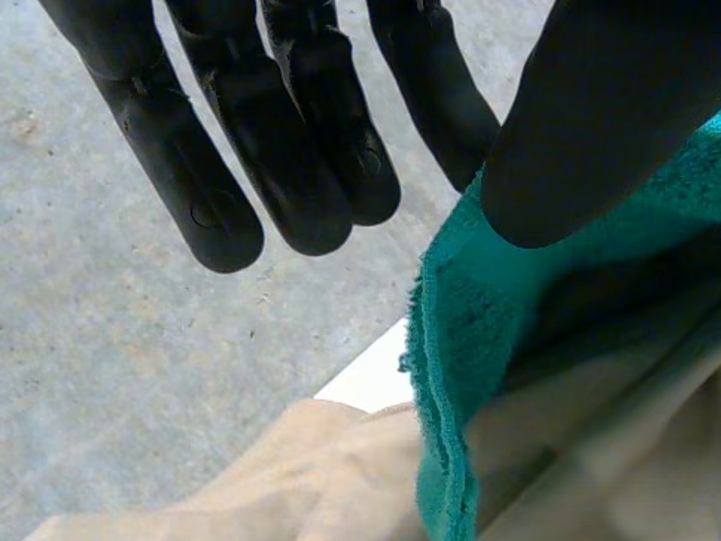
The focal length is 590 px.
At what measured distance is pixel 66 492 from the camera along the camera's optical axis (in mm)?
607

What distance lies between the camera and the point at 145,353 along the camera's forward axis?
62.5 centimetres

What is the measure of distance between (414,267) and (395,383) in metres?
0.163

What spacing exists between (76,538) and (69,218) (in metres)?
0.449

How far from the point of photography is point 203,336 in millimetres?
641

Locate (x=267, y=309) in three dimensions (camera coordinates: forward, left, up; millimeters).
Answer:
(659, 103, -43)

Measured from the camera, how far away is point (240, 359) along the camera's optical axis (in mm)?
651

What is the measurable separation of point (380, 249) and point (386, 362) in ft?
0.446

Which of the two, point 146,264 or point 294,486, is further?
point 146,264

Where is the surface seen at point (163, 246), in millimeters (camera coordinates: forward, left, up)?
(629, 209, 26)

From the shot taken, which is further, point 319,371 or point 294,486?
point 319,371

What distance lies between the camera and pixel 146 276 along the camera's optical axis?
0.625 meters

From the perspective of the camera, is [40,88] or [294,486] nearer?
[294,486]

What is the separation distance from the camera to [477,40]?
726mm

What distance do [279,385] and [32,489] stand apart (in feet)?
0.865

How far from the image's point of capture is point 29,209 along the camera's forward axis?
0.593m

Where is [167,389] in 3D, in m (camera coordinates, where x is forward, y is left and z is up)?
(0.632, 0.205, -0.127)

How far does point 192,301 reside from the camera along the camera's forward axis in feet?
2.091

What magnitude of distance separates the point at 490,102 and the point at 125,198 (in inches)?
17.62

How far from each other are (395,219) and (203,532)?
50.5 cm

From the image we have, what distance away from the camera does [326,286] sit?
67.6cm
